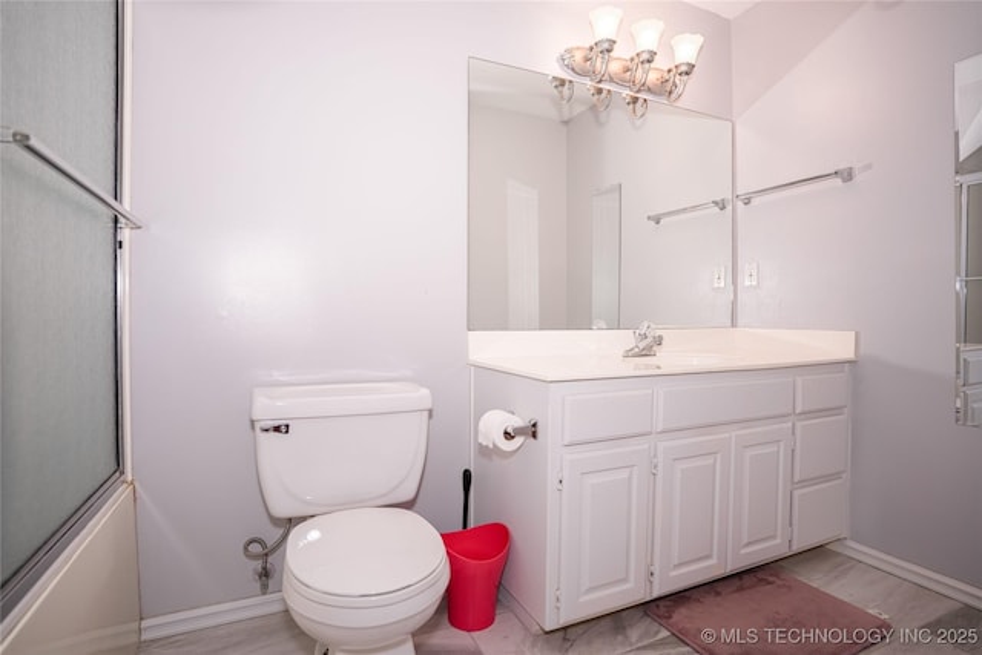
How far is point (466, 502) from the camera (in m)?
1.731
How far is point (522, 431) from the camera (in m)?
1.420
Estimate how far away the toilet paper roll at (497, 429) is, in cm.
145.7
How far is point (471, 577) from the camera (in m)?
1.483
